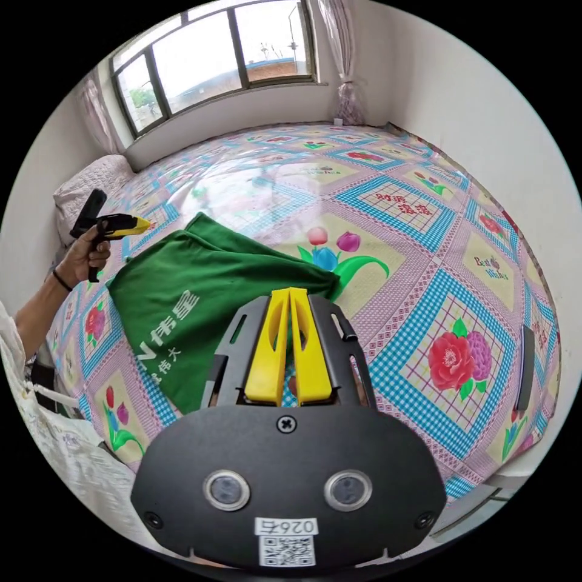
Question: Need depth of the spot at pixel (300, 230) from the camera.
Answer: About 39.6 centimetres

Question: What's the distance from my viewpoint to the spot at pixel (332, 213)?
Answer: About 42.0 centimetres

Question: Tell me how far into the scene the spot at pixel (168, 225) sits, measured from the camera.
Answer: About 51.3 centimetres

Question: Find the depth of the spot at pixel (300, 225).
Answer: About 40.6 centimetres

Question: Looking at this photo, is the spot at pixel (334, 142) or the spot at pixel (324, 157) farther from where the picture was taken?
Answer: The spot at pixel (334, 142)

